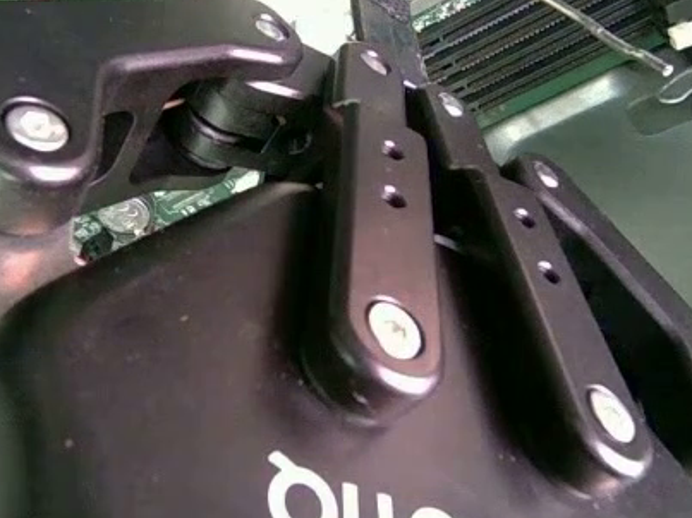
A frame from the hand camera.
The spot at pixel 24,230 has a depth from the camera of seven centimetres.
From the viewpoint of this photo, the spot at pixel 509,376 is eight centimetres away.
The vector from the spot at pixel 509,376 to the spot at pixel 261,59 has a length of six centimetres.
The distance between the lens and the spot at pixel 615,127 is twenty-three centimetres.
